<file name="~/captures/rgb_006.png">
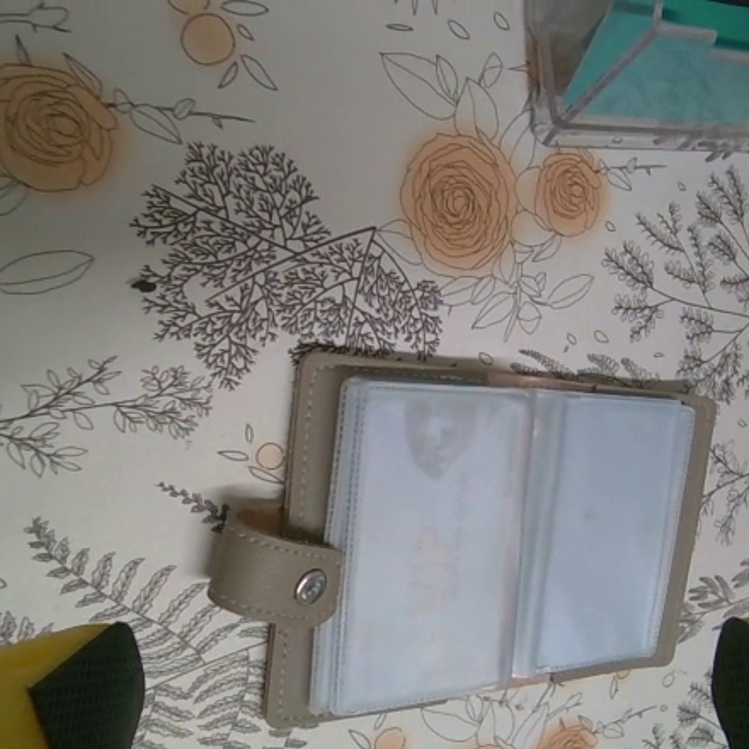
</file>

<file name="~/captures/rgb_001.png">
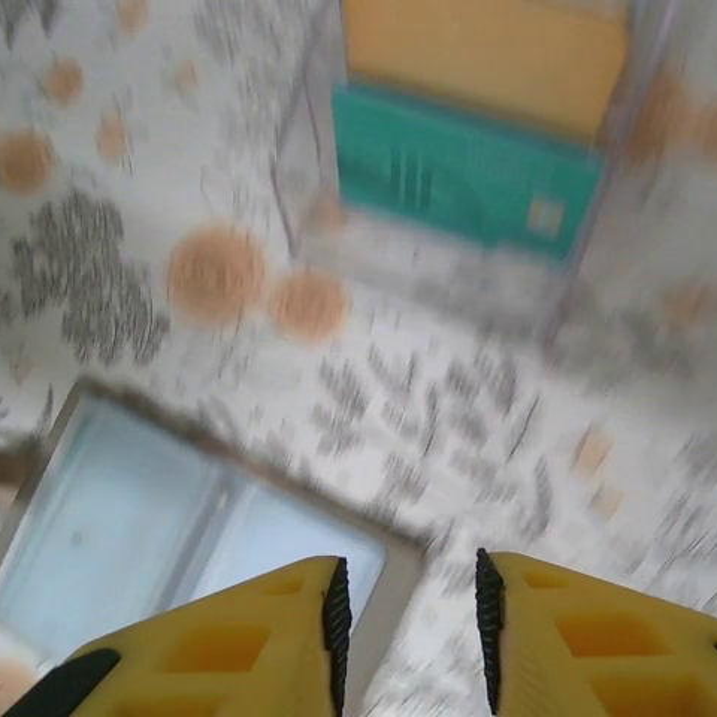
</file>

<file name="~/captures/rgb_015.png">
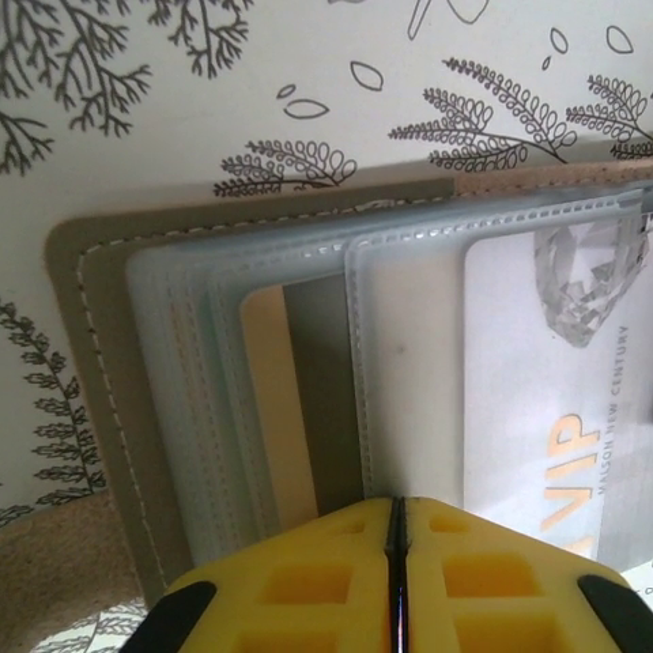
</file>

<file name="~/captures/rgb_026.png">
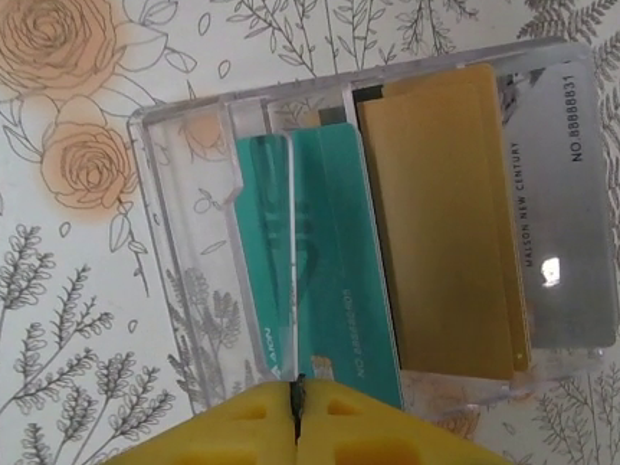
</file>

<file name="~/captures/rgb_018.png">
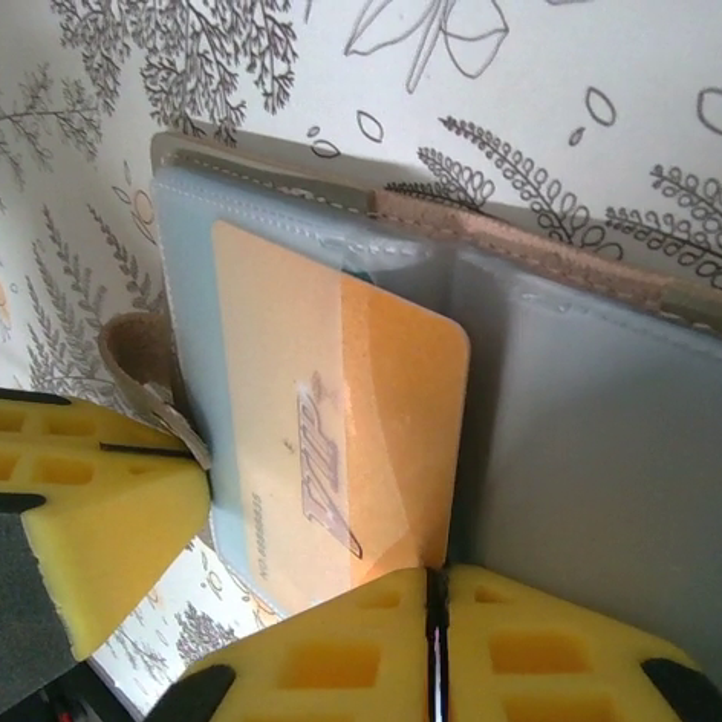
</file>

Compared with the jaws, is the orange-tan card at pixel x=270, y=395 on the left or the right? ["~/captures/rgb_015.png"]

Measured against the claw, the orange-tan card at pixel x=270, y=395 lies left.

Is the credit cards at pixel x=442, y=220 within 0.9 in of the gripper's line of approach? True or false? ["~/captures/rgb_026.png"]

False.

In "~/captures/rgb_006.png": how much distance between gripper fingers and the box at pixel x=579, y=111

The distance separating the box at pixel x=579, y=111 from the fingertips is 6 in.

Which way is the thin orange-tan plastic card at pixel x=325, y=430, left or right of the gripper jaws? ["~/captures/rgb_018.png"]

Aligning the TCP with the thin orange-tan plastic card at pixel x=325, y=430 requires a shift to the left.

